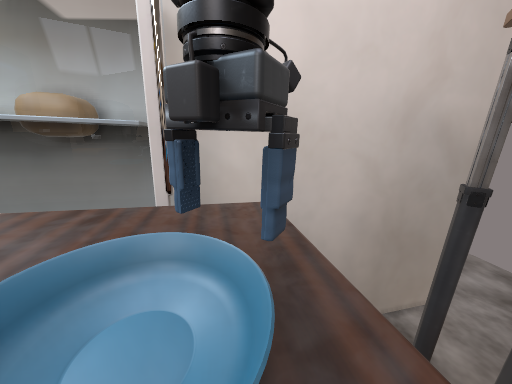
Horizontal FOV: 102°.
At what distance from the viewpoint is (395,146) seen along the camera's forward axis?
1.03 metres

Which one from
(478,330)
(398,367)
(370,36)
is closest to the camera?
(398,367)

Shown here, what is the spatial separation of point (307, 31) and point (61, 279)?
98.8 centimetres

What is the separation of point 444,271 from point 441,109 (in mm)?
843

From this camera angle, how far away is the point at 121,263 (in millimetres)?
203

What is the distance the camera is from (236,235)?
1.111 ft

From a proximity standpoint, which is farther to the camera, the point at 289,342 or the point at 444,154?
the point at 444,154

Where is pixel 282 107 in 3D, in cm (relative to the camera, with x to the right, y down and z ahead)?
(2.1, -6.7, 16.4)

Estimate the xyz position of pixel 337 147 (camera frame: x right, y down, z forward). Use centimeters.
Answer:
(37.5, -20.5, 95.6)

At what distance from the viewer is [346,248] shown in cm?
113.7

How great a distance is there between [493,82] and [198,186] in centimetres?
164.3

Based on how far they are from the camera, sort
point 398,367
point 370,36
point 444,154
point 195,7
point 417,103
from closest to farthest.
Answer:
point 195,7 < point 398,367 < point 370,36 < point 417,103 < point 444,154

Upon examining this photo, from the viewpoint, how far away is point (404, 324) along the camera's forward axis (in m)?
1.30

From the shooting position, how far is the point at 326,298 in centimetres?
21.4

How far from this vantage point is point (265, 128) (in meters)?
0.15

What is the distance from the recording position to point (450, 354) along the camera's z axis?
3.691ft

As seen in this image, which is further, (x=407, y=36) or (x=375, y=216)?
(x=375, y=216)

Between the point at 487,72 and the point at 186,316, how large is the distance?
1.67 m

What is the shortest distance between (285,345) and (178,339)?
8.3cm

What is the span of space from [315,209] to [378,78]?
2.109 feet

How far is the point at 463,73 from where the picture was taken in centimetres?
101.6

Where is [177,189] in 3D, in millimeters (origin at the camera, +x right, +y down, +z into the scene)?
(-79, -3, 210)

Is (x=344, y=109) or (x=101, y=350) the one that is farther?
(x=344, y=109)
